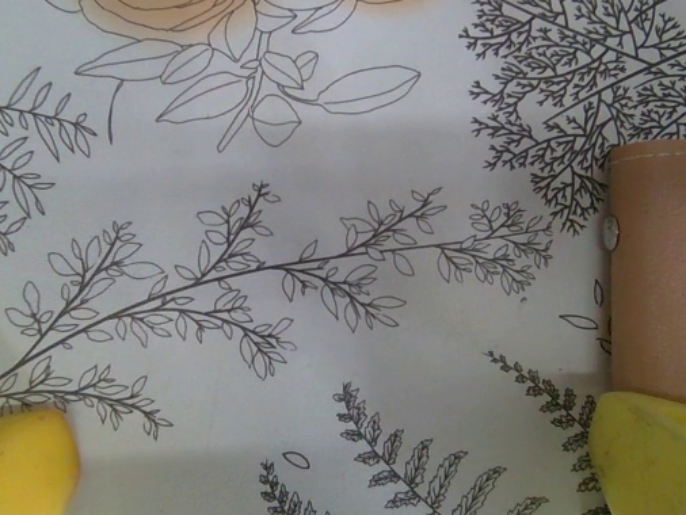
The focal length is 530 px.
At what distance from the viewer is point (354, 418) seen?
99mm

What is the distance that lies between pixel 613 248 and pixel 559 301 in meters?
0.014

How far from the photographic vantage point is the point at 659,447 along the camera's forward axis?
79 mm

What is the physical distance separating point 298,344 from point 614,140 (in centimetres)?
7.4

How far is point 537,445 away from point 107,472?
0.259ft

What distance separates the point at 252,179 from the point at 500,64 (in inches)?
2.13

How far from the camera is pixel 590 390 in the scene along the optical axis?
104mm

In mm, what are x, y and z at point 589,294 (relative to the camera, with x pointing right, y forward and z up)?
(48, 105, -7)

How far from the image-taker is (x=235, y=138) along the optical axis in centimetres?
9.7

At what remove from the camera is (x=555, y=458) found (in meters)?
0.103

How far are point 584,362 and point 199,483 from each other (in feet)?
0.248

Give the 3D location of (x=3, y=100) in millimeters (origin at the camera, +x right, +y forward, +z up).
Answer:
(-62, 92, 29)

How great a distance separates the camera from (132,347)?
0.308ft

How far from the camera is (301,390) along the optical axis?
9.8 cm

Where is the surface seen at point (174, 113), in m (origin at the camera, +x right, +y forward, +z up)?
(-0.032, 0.096, 0.027)

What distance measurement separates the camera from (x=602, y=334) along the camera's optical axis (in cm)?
10.5

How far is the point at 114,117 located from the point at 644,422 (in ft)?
0.335

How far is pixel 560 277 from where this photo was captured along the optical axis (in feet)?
0.342
